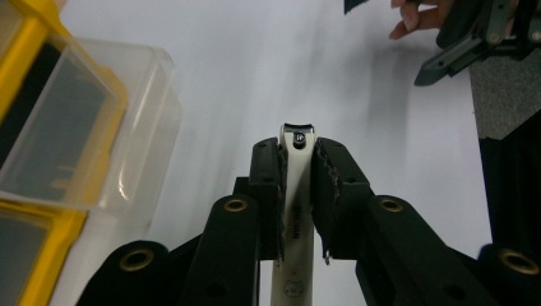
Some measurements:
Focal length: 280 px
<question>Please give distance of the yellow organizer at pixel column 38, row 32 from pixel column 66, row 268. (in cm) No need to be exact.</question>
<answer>Roughly 19 cm in a straight line.</answer>
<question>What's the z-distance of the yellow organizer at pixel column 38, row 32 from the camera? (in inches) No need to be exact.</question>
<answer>It's roughly 7 in from the lens.</answer>
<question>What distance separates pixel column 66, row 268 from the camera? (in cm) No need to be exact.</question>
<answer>Close to 24 cm.</answer>
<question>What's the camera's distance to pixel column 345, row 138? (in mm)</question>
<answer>Depth: 281 mm.</answer>
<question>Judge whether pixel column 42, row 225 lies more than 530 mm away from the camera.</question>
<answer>nope</answer>
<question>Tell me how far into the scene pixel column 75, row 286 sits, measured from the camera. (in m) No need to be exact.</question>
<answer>0.23 m from the camera.</answer>
